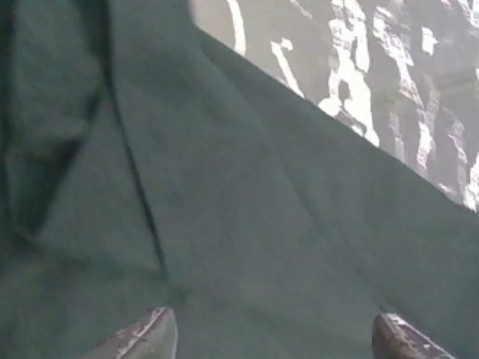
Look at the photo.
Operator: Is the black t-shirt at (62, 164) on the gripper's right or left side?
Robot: For the black t-shirt at (62, 164), it's left.
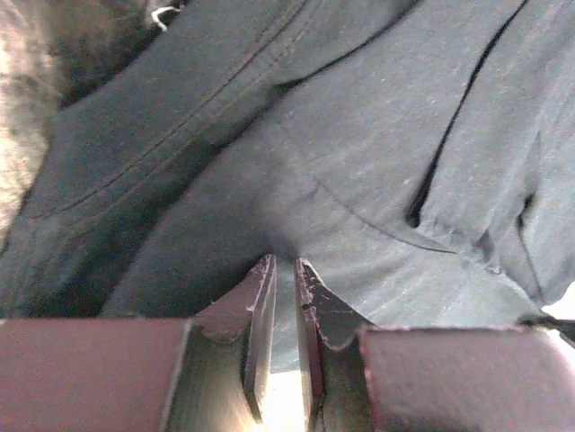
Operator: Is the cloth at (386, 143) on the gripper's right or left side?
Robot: For the cloth at (386, 143), it's right.
